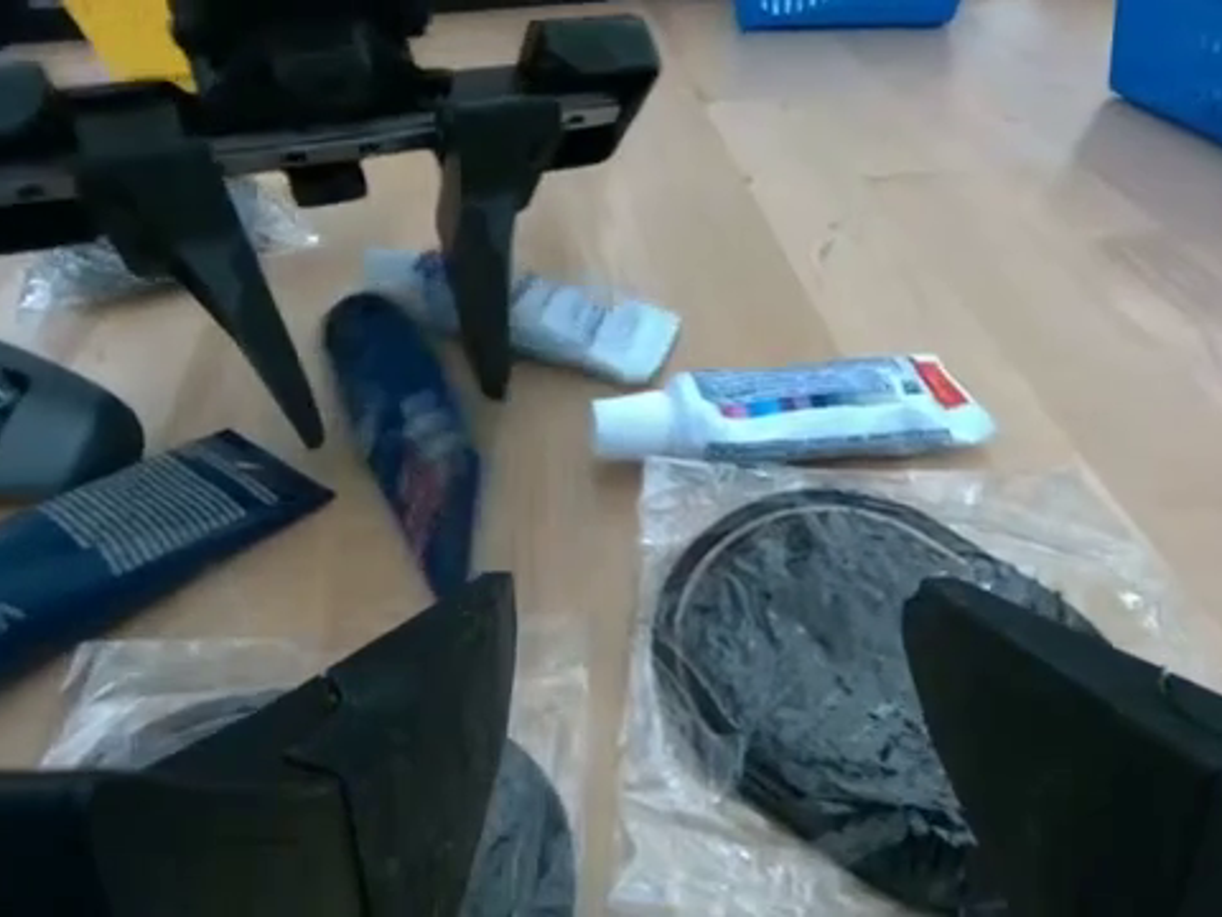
Need depth of the white tube at (882, 406) from the camera. Tell me briefly.
Close to 0.212 meters.

